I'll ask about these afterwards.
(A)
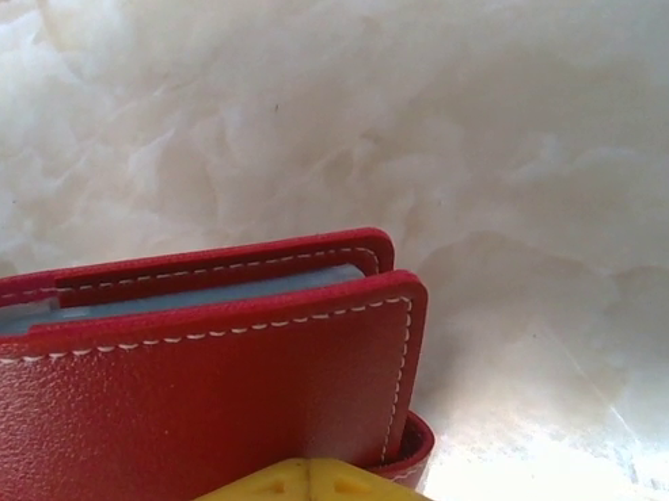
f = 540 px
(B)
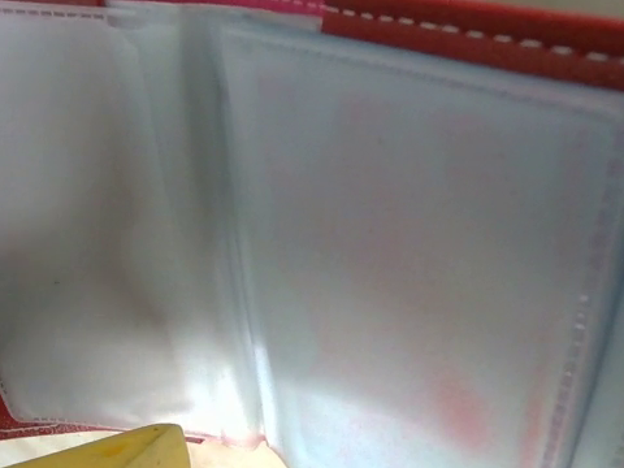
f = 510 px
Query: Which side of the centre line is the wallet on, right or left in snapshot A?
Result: Left.
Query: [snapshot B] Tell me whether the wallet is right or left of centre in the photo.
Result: Right.
